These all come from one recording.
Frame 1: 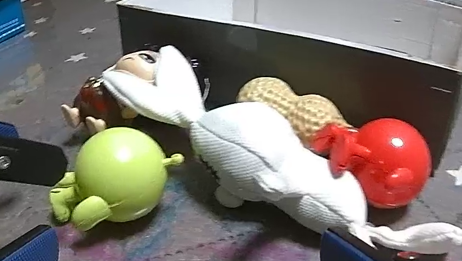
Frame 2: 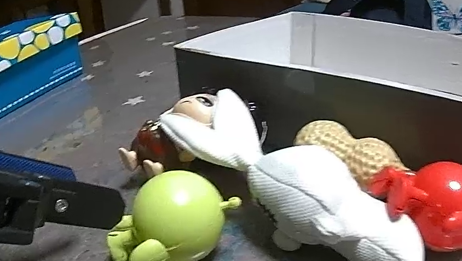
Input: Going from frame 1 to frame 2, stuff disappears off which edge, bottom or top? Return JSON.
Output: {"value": "bottom"}
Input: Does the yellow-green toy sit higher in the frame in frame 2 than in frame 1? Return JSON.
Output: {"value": "no"}
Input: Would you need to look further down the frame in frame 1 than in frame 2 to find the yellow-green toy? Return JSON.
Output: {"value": "no"}
